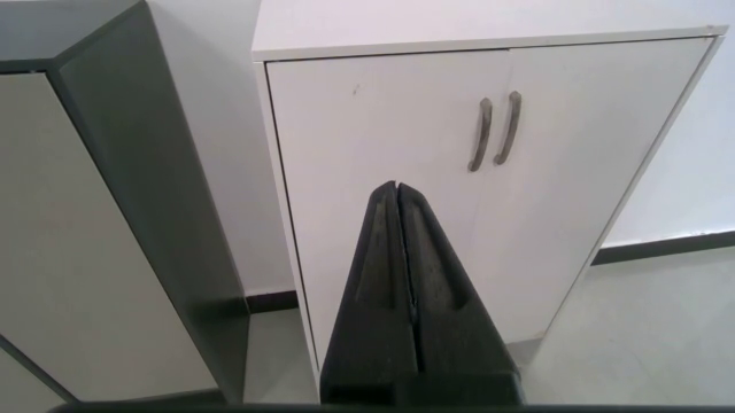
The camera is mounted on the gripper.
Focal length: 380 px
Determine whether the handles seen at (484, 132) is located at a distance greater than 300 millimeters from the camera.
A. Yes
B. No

A.

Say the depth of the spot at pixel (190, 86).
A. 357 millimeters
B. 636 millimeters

B.

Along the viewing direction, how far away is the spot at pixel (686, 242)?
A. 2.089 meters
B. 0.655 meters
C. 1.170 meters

C.

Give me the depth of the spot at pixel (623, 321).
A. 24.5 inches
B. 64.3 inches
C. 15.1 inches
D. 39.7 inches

D.

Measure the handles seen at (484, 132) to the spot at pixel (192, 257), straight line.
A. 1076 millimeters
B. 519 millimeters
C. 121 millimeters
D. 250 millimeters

B.

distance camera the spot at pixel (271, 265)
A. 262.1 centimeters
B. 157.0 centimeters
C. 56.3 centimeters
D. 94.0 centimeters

D.

